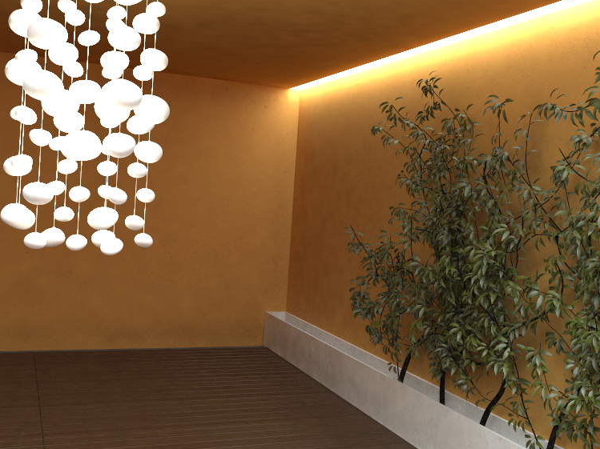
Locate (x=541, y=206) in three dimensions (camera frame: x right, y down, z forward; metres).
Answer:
(1.44, -0.11, 4.22)

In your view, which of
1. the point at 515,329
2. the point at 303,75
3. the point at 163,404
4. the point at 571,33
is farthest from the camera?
the point at 303,75

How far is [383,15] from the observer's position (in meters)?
4.71

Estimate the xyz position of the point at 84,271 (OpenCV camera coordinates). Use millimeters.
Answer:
(-2261, 495, 7482)

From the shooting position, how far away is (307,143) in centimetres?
798

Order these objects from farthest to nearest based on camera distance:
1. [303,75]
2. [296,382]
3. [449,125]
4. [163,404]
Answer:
[303,75] → [296,382] → [163,404] → [449,125]

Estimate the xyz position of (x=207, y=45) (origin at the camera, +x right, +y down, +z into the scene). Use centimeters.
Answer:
(-79, -153, 606)

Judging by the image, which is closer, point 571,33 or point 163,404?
point 571,33

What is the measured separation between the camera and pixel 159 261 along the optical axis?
7.77m

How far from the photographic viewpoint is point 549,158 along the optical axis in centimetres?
433

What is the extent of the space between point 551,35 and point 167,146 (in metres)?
4.52

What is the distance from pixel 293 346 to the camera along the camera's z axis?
7.41 metres

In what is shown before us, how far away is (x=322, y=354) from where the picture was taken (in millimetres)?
6726

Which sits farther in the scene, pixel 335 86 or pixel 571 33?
pixel 335 86

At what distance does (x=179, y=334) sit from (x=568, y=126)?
16.6 ft

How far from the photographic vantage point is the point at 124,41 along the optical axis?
259cm

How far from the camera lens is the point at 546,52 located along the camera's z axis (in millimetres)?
4394

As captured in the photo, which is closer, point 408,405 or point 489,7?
point 489,7

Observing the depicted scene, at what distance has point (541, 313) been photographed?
13.5 ft

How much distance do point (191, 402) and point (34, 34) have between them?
3954 millimetres

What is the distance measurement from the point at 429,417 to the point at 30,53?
3.61 metres

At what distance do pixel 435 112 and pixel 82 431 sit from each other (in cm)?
353

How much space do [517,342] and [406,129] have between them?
84.9 inches
